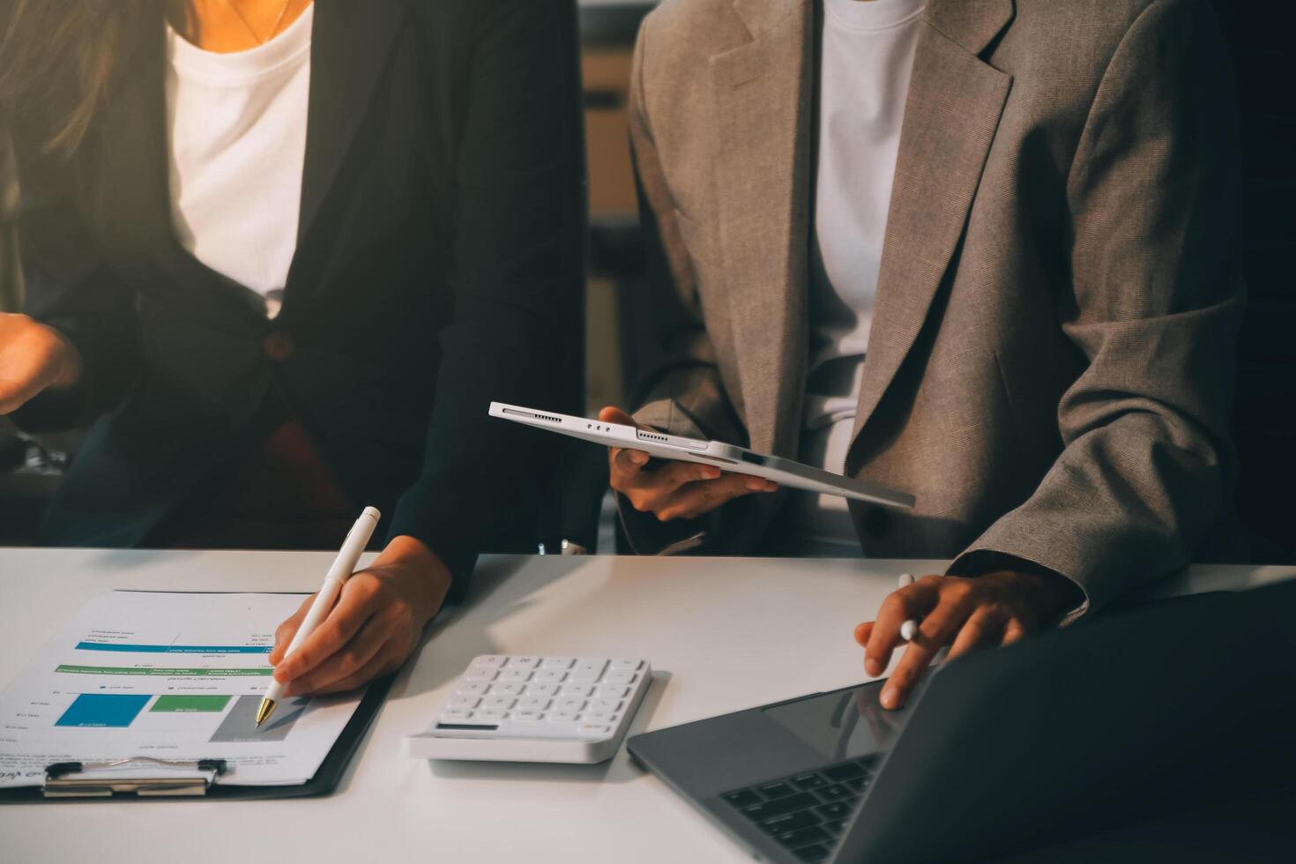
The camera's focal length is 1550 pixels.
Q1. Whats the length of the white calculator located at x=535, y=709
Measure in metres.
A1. 0.137 metres

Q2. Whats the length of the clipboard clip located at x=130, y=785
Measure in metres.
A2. 0.099 metres

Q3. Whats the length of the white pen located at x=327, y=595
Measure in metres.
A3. 0.149 metres

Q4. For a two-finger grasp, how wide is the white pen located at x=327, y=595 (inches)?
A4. 0.4 inches

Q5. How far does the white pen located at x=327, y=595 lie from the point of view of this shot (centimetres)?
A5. 93.1 centimetres

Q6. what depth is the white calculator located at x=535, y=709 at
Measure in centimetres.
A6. 85.8 centimetres

